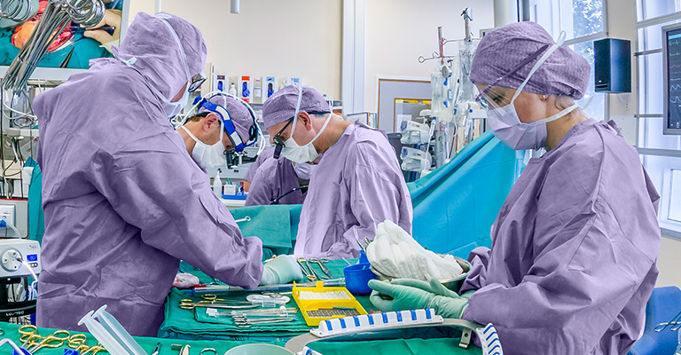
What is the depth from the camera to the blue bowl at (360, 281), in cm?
153.0
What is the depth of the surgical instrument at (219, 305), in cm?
140.5
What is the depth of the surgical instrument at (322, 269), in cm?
195.7
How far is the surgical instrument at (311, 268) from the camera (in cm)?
187.9
